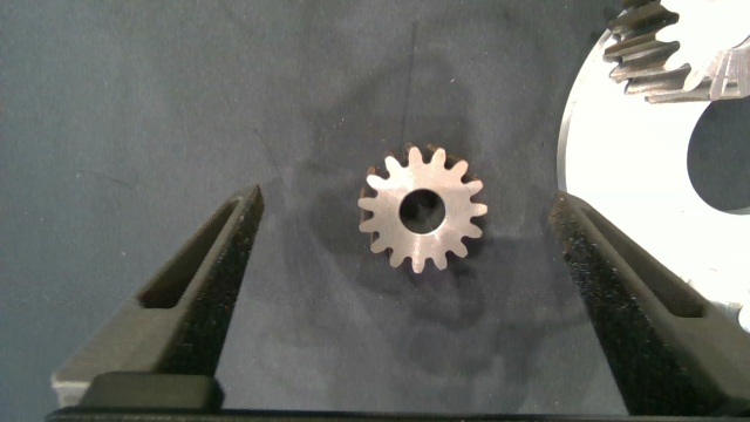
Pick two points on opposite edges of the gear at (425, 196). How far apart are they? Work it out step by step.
True size ≈ 3.9 cm
Edge pixels: (409, 257), (438, 148)
Size in the image = sqrt((438 - 409)^2 + (257 - 148)^2) = 113 px
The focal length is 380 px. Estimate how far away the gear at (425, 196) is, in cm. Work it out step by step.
Distance = focal length * true size / size in the image = 380 * 3.9 / 113 = 13.1 cm
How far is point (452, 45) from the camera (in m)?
0.14
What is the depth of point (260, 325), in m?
0.16
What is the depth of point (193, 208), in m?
0.15
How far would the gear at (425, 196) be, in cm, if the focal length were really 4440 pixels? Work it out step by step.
Distance = focal length * true size / size in the image = 4440 * 3.9 / 113 = 153.2 cm
